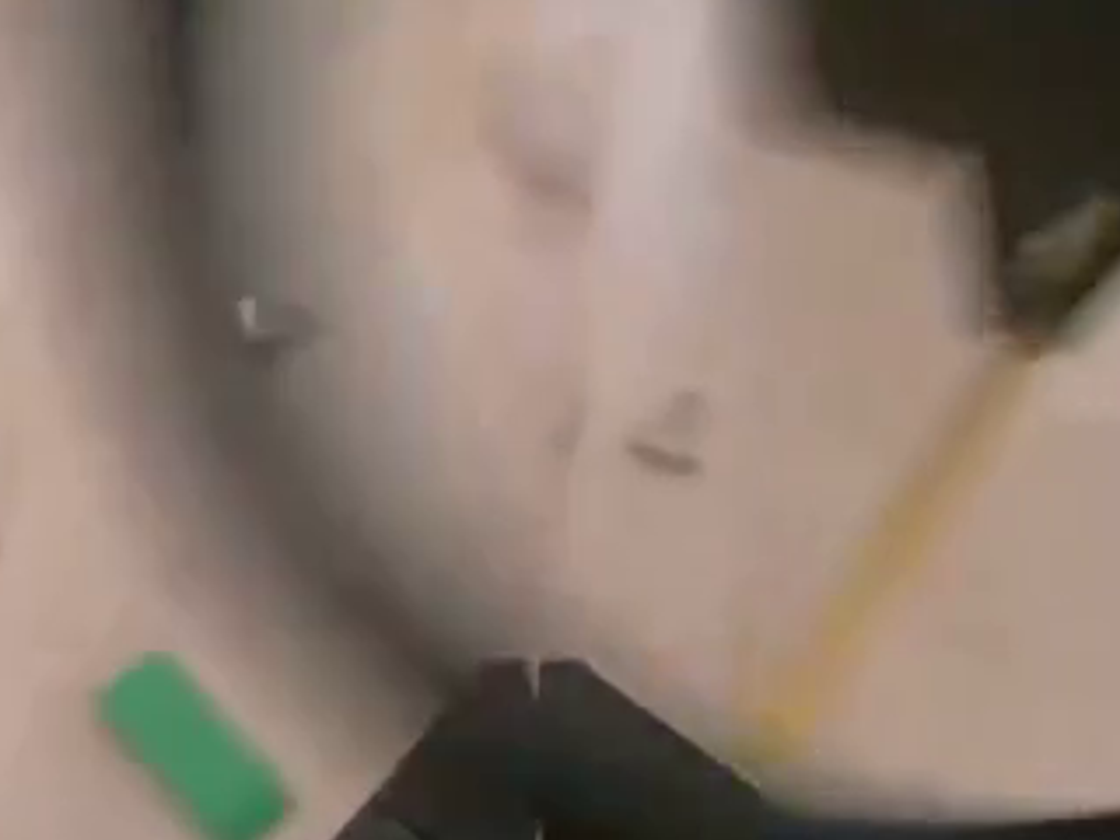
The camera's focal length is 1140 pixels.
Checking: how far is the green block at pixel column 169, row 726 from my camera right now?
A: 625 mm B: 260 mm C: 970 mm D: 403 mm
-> B
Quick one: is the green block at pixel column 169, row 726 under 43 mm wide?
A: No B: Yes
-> B
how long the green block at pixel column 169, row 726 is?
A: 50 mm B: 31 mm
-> A
